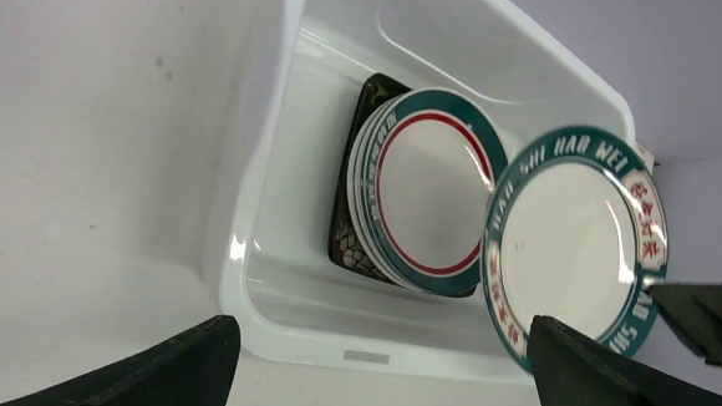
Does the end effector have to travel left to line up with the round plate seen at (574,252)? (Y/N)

N

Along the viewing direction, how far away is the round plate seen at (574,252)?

0.377 m

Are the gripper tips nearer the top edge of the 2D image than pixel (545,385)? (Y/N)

Y

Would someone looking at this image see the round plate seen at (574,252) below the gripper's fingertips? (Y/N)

N

